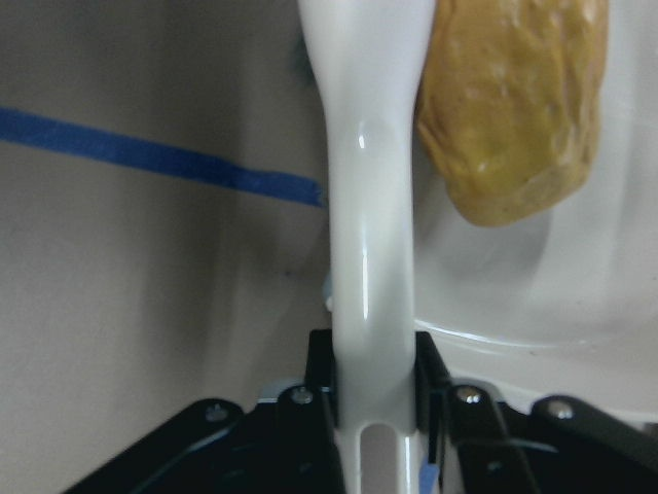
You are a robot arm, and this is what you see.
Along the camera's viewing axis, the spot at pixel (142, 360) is 17.3 cm out.
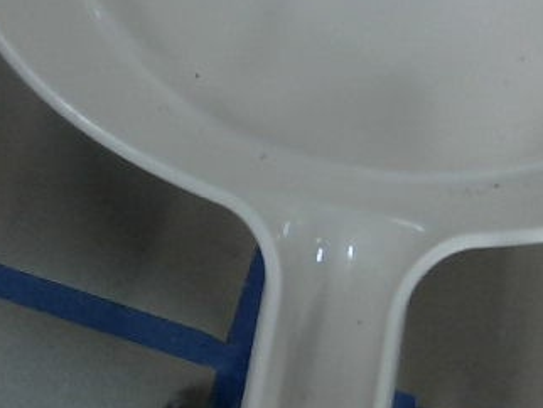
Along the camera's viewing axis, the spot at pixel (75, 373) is 23.3 cm out.
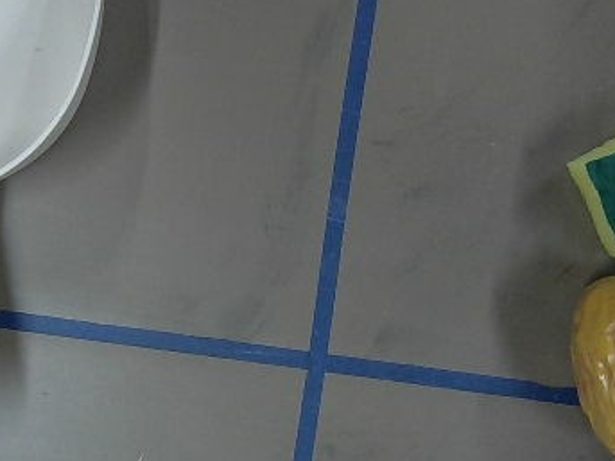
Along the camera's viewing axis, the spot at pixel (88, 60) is 41.1 cm out.
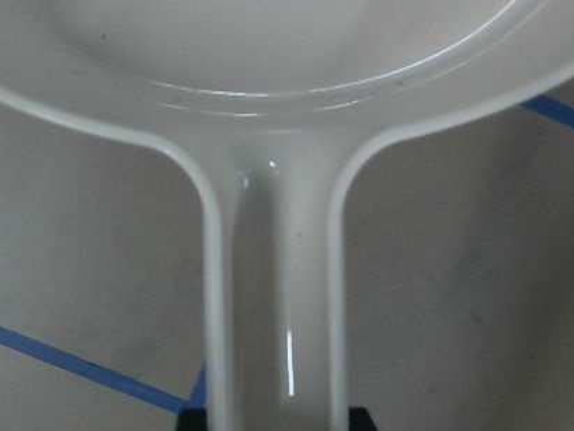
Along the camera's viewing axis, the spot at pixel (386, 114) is 15.6 cm out.
